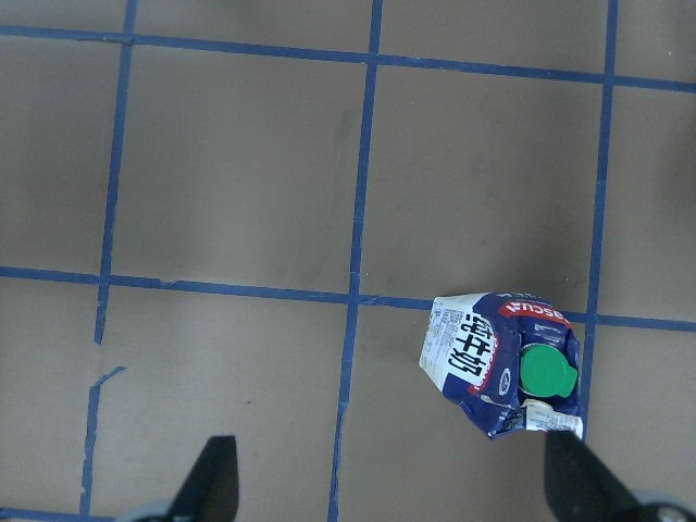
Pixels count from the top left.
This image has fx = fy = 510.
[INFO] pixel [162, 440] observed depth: 50.1cm
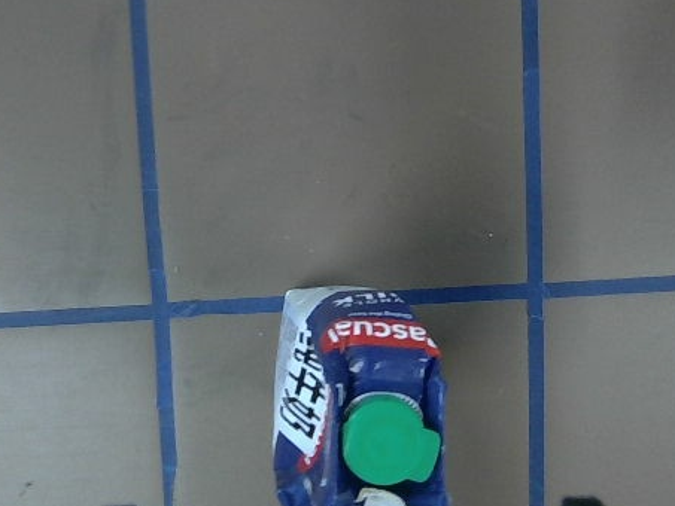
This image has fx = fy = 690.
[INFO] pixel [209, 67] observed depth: 42.4cm
